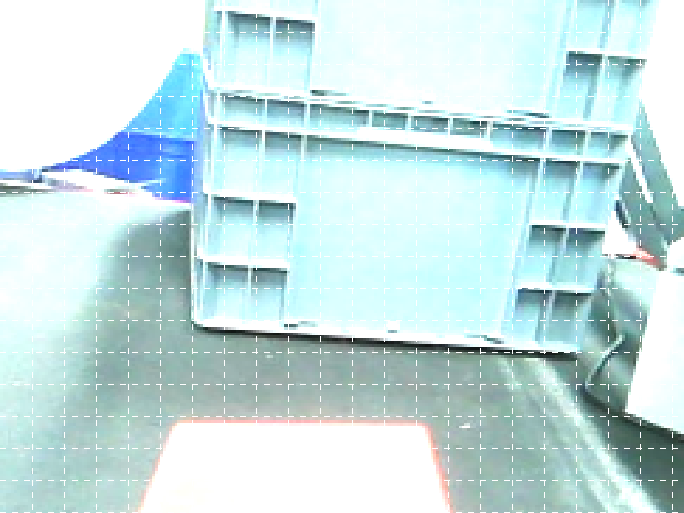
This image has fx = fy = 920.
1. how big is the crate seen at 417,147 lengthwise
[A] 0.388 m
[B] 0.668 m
A
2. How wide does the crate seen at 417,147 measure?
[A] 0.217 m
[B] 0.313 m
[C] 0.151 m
A
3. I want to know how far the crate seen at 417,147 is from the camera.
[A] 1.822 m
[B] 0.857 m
B
